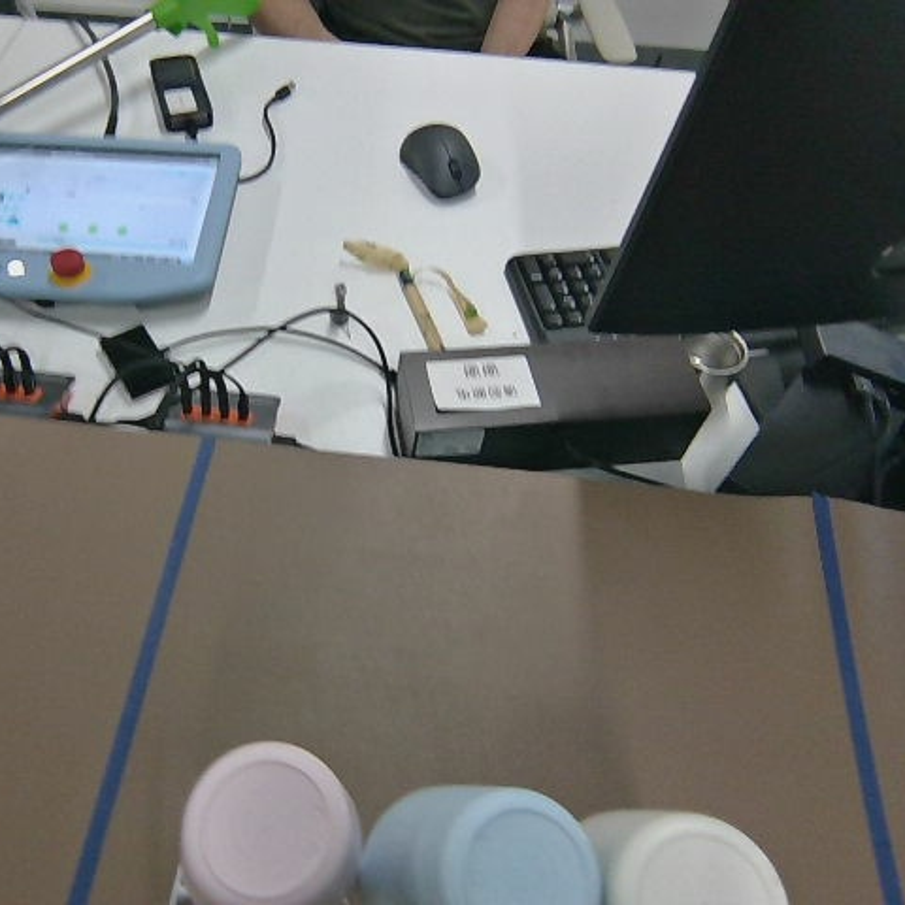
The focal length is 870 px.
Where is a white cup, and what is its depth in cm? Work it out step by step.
Location: (660, 856)
Opposite edges: (598, 857), (766, 857)
Apparent size = 766 − 598 = 168 px
True size ≈ 5.5 cm
Distance from the camera = focal length × true size ÷ apparent size = 870 × 5.5 ÷ 168 = 28.5 cm
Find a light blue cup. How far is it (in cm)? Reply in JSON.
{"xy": [451, 843], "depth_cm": 29.0}
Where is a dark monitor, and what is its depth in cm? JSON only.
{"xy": [794, 174], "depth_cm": 49.2}
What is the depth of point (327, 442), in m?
0.71
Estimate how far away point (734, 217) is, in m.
0.52
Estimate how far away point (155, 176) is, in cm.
86.2
